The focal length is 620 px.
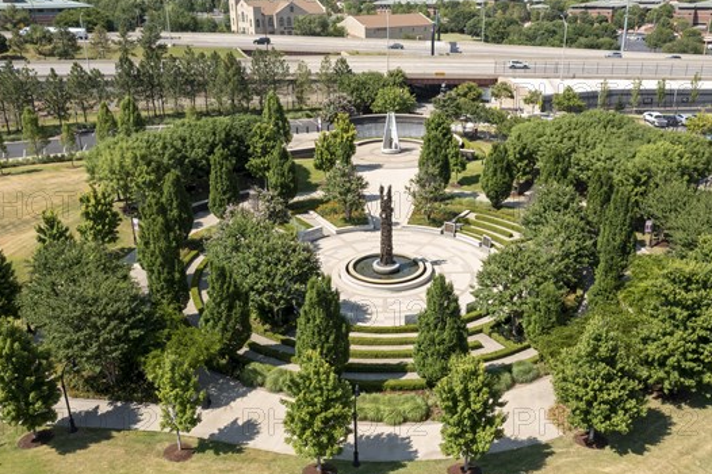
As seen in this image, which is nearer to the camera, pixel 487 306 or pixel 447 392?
pixel 447 392

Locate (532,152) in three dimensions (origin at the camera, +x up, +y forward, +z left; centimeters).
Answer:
(948, 6938, -1980)

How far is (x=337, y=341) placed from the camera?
122 feet

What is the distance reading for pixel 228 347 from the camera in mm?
40122

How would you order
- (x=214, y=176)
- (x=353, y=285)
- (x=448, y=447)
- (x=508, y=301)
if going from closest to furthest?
(x=448, y=447)
(x=508, y=301)
(x=353, y=285)
(x=214, y=176)

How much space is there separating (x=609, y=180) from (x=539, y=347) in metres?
21.7

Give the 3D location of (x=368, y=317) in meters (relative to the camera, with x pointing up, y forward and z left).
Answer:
(-6.12, 47.29, -0.99)

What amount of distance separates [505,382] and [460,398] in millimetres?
9910

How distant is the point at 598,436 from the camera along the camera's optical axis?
3371 cm

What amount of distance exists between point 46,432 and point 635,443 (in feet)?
107

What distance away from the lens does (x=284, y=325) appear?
1810 inches

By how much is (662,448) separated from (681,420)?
3.44 metres

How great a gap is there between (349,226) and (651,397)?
3405 cm

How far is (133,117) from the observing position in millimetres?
79956

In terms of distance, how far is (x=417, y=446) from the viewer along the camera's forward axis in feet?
112

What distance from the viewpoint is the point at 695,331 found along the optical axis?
3381 cm

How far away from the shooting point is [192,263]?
187ft

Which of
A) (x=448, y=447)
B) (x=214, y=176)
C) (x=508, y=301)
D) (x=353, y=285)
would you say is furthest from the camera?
(x=214, y=176)

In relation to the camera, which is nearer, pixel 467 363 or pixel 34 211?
pixel 467 363

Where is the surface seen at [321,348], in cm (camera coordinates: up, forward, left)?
(-654, 3653, 201)

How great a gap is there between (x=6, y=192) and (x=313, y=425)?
5674 cm

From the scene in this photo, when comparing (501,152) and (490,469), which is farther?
(501,152)

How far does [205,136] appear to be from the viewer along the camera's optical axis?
2692 inches
